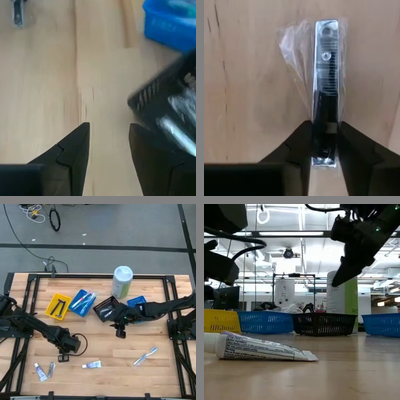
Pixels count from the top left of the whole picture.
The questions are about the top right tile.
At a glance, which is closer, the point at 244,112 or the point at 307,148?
the point at 307,148

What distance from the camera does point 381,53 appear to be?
0.10 metres

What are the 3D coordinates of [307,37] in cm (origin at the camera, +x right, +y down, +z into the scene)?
(0.3, -3.2, 9.4)

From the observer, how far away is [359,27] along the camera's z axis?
9.4cm

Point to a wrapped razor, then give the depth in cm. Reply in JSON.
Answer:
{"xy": [326, 81], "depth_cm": 9.4}

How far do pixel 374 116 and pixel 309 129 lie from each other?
0.04 m

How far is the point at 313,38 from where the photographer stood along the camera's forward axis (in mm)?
94

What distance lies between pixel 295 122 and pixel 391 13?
0.266 ft

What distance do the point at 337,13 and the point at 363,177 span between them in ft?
0.26

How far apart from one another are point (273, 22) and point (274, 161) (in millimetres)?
69

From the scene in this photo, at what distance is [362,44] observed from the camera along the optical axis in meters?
0.10

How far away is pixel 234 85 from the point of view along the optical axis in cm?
10.0

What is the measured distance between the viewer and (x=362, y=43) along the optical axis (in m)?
0.10

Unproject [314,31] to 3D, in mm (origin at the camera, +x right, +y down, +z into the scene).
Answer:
(7, -35, 93)

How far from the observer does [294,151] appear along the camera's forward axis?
0.07 m

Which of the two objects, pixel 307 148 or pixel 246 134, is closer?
pixel 307 148

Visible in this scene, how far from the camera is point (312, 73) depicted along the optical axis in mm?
98
